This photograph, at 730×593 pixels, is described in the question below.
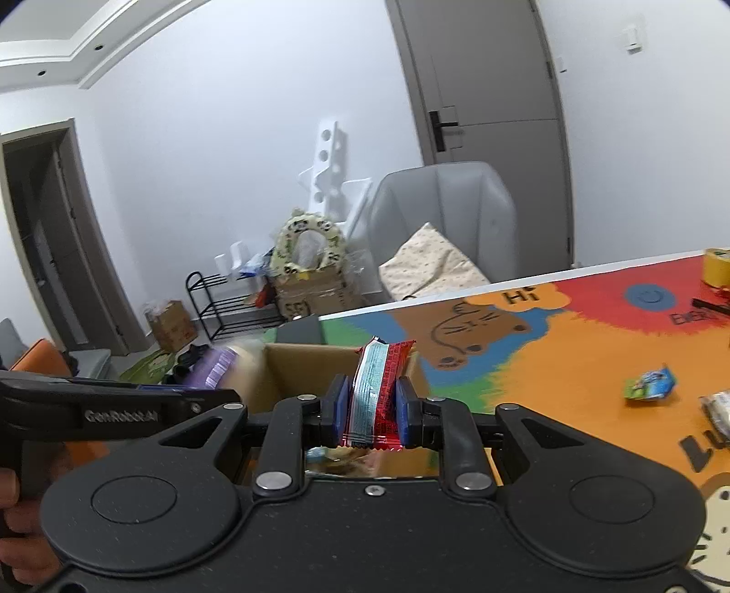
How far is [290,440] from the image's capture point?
2.82 inches

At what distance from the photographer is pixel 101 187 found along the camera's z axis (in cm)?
188.2

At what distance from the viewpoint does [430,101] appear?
162.6 cm

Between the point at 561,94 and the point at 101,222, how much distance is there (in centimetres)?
323.6

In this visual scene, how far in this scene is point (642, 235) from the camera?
3.572 ft

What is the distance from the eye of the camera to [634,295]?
41.7 centimetres

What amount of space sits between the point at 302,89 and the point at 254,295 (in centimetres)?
132.5

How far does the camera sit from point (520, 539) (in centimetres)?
4.0

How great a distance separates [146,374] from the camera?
6.586 feet

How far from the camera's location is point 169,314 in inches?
85.64

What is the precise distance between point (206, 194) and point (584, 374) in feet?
7.34

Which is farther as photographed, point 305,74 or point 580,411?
point 305,74

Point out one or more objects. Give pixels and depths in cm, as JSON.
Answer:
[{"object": "purple packet", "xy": [219, 367], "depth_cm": 19.2}, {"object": "red snack packet", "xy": [377, 392], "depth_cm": 12.4}, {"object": "colourful mat", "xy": [570, 347], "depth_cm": 36.5}, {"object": "green-blue snack packet", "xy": [650, 386], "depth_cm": 24.3}]

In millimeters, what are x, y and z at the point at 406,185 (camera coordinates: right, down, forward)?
(102, -378, 1075)

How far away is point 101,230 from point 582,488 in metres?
2.90

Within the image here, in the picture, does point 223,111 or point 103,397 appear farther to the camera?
point 223,111

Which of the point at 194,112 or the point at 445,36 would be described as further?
the point at 194,112

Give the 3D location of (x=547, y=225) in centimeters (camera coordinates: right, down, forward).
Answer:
(105.6, -46.6, 187.0)
